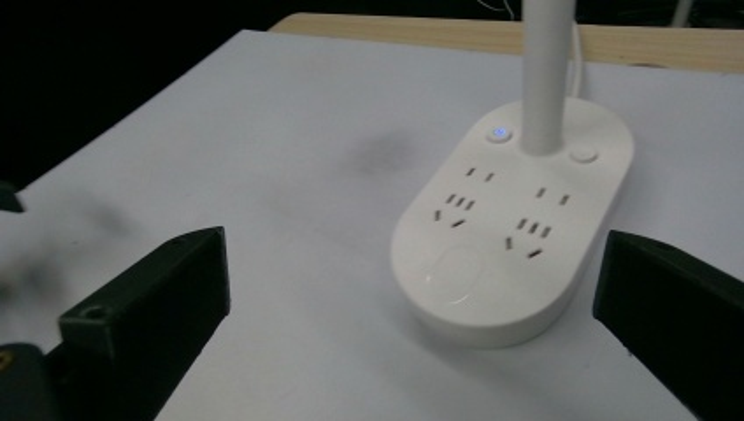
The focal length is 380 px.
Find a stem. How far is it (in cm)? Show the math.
Pixel: (546, 79)
Opposite edges: (524, 77), (566, 78)
Span in the image = sqrt((566 - 524)^2 + (78 - 77)^2) = 42 px
Actual span: about 2.0 cm
Depth = focal length * actual span / span in the image = 380 * 2.0 / 42 = 18.1 cm
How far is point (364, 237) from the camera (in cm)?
26.7
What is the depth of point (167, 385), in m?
0.07
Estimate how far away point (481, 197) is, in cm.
22.2
